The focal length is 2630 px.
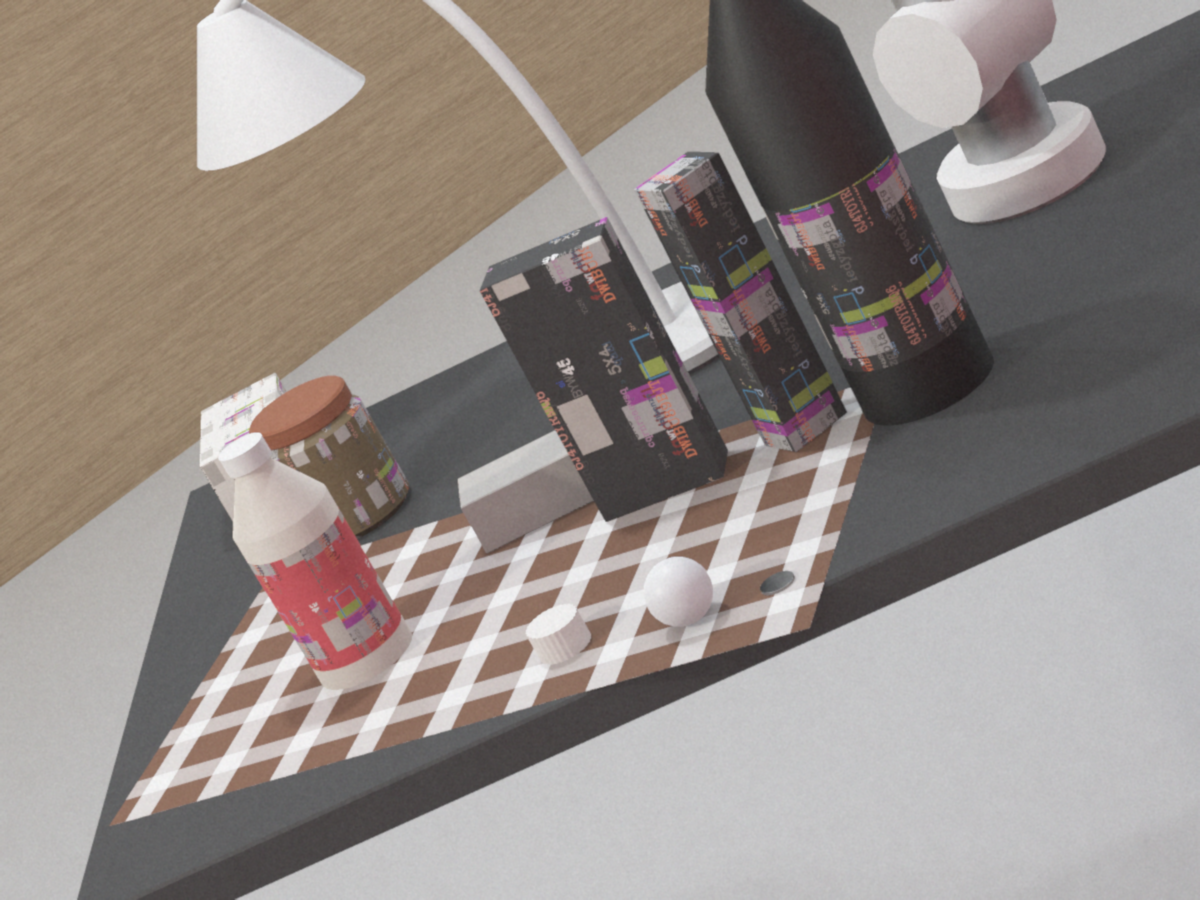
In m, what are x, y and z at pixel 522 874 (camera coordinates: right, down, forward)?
(-0.093, 0.509, 3.160)

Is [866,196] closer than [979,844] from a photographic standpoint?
Yes

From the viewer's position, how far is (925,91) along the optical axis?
1.806 metres

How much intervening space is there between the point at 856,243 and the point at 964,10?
28.8 cm

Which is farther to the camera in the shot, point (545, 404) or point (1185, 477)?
point (1185, 477)

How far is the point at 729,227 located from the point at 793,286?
30.3 cm

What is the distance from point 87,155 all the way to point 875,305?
12.116 feet

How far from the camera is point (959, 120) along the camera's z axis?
1801mm

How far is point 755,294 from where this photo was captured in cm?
162.2

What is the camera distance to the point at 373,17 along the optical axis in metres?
5.384

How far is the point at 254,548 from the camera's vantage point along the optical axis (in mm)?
1623

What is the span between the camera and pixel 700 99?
5.649 m

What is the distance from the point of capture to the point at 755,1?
5.007ft

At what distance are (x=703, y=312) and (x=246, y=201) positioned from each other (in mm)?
3715

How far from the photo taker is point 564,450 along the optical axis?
172.9cm

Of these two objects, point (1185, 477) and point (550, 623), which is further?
point (1185, 477)

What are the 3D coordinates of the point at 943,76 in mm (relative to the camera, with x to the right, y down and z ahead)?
(233, -253, 1787)
